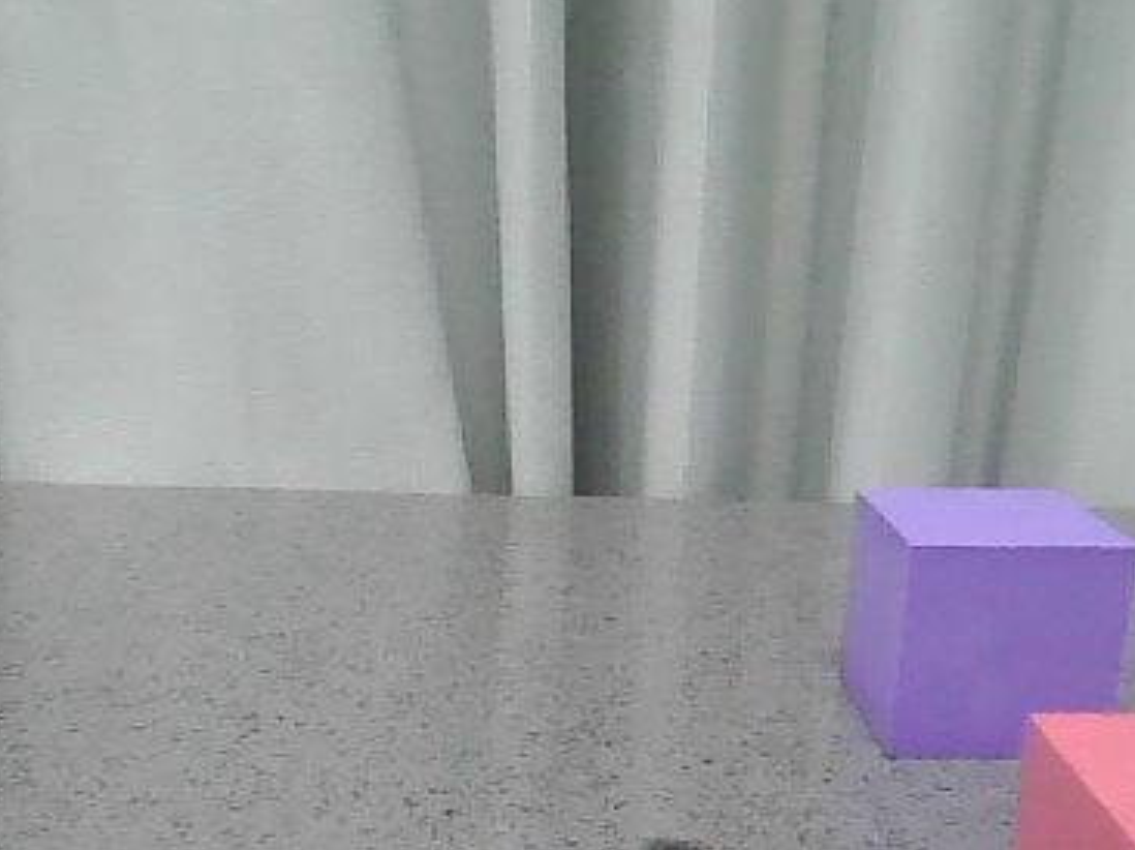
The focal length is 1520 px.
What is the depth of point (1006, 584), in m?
0.394
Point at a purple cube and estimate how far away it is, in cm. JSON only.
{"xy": [990, 594], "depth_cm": 39.4}
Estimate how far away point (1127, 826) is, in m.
0.243
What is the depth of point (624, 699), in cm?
44.2
